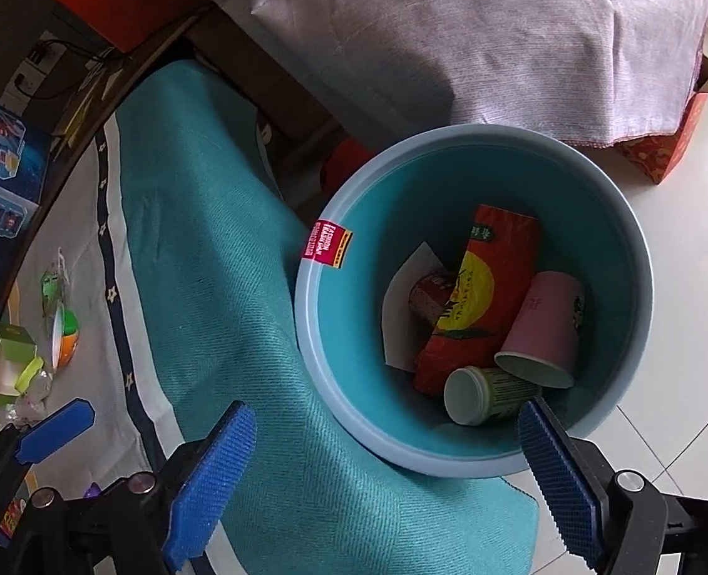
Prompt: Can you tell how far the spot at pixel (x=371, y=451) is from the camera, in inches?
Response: 8.3 in.

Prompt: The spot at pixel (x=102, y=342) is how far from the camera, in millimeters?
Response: The spot at pixel (x=102, y=342) sits about 291 mm away.

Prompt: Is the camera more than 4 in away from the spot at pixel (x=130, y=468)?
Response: Yes.

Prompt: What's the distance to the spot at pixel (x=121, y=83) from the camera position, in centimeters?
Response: The camera is 43.4 cm from the spot at pixel (x=121, y=83).

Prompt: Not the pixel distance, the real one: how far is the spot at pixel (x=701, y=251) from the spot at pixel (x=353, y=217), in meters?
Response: About 0.641 m apart.

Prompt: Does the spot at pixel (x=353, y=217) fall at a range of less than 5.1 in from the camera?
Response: No.

